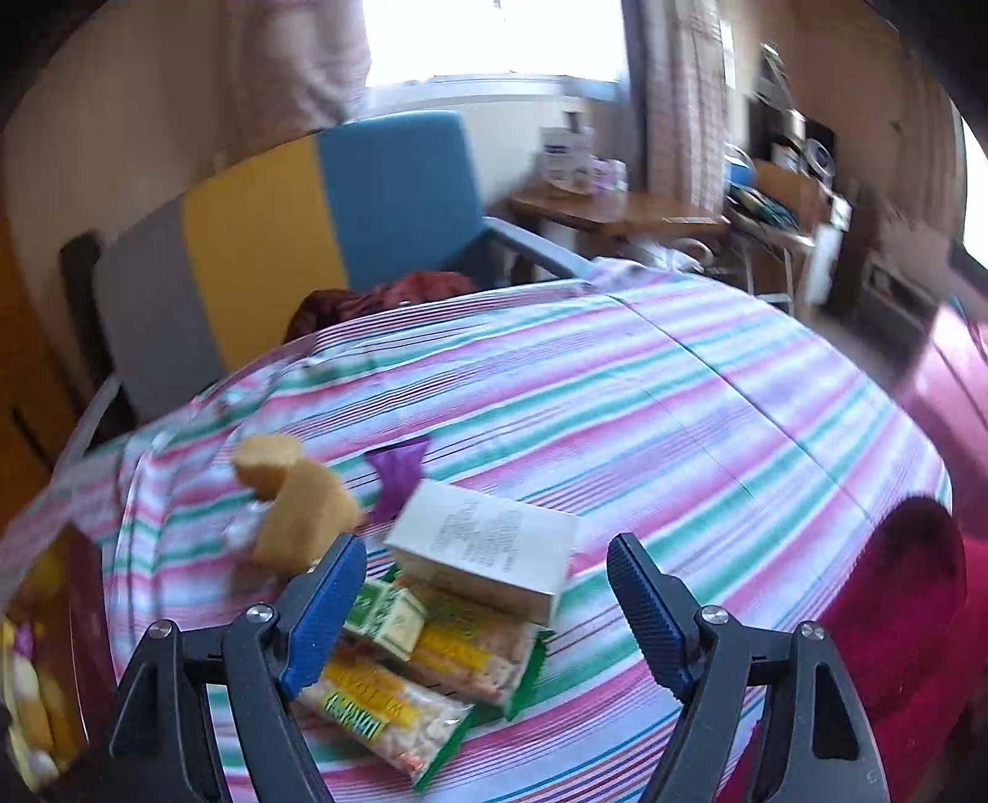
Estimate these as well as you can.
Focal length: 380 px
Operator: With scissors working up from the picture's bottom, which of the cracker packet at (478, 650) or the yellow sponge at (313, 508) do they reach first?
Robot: the cracker packet
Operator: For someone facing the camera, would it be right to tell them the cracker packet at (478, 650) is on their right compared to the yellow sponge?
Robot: no
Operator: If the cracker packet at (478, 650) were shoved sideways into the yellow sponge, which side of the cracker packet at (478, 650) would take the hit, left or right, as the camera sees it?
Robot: left
